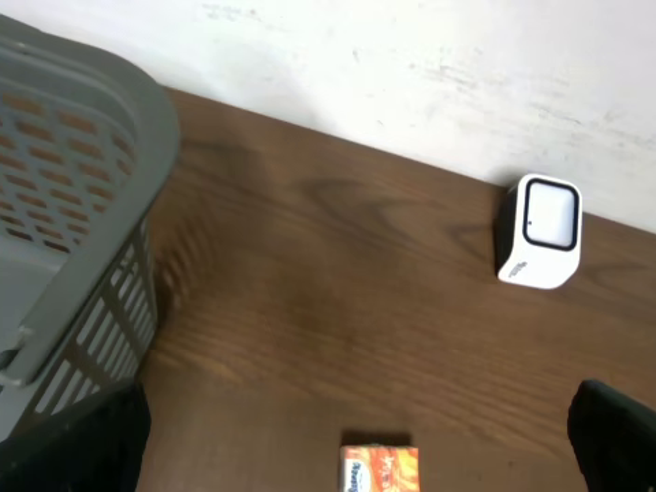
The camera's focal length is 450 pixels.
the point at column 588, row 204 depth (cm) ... 62.6
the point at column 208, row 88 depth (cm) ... 61.9
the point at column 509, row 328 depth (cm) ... 52.5
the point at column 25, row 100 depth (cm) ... 33.0
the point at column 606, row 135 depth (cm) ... 52.2
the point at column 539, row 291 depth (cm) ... 55.7
